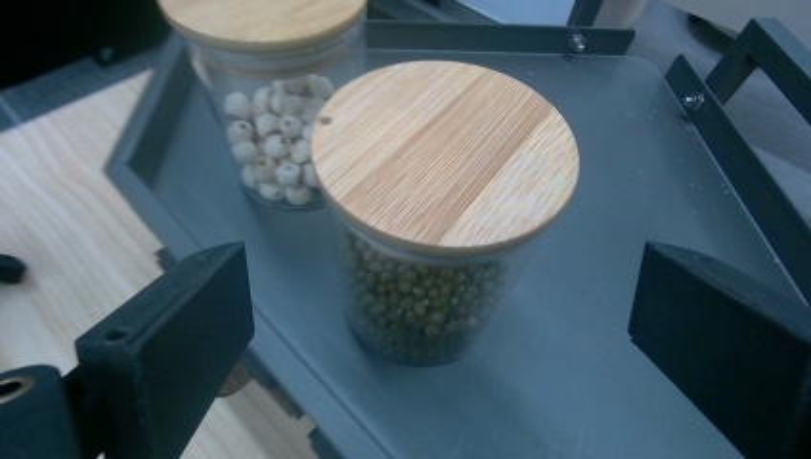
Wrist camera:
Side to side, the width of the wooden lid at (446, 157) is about 0.063 m.
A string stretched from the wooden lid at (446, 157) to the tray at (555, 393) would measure 0.098 m.
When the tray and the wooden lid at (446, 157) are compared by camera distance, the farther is the tray.
